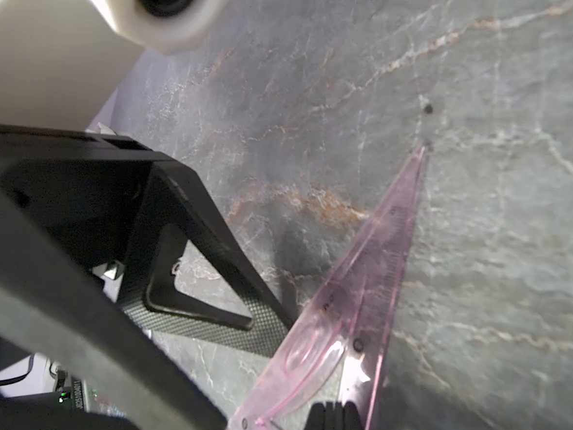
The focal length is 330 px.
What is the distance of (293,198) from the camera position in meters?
0.14

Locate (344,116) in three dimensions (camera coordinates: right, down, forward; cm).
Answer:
(2.3, -3.5, 12.7)

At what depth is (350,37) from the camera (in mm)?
133

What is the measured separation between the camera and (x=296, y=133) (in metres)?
0.15

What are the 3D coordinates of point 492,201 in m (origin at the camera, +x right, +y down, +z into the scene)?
(0.052, -0.003, 0.077)

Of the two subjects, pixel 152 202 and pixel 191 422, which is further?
pixel 152 202

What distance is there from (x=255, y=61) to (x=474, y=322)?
17.4cm

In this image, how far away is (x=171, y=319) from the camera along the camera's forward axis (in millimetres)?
132

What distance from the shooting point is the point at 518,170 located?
0.241ft

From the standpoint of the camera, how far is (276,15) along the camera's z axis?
187 millimetres

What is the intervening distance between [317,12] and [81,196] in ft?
0.40

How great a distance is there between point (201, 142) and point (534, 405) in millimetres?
226

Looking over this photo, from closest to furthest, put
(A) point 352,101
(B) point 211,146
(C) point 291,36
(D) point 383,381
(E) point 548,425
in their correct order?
(E) point 548,425 → (D) point 383,381 → (A) point 352,101 → (C) point 291,36 → (B) point 211,146

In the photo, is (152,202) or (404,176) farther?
(152,202)

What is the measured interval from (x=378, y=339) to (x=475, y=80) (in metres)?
0.07

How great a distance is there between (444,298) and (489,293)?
0.01 m

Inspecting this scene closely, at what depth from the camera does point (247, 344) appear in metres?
0.12

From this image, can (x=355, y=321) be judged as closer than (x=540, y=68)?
No

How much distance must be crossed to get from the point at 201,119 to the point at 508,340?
0.23 m

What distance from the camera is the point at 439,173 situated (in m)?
0.09

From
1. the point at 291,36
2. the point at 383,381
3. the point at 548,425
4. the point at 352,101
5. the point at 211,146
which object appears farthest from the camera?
the point at 211,146

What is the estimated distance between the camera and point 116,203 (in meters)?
0.13

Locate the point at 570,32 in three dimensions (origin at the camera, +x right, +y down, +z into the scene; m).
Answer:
(0.066, -0.040, 0.071)
